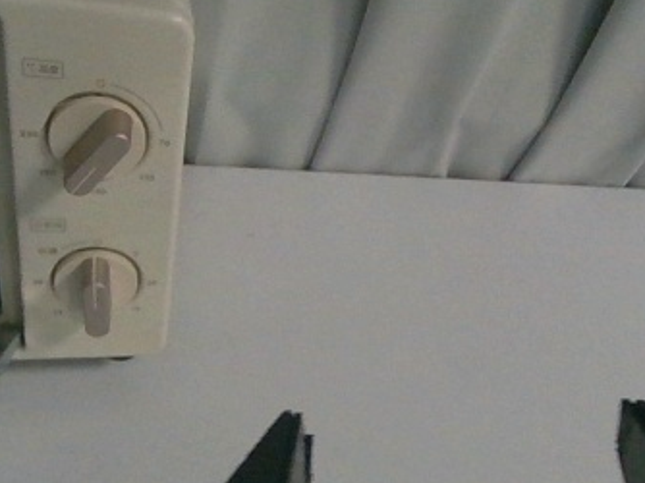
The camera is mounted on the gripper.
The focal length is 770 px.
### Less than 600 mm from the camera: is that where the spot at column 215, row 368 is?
Yes.

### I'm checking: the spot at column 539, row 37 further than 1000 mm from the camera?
No.

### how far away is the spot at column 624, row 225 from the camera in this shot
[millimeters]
Roughly 637 mm.

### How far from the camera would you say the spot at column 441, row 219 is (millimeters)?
Roughly 591 mm.

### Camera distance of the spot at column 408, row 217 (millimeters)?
Roughly 582 mm.

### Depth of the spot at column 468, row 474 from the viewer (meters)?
Roughly 0.410 m.

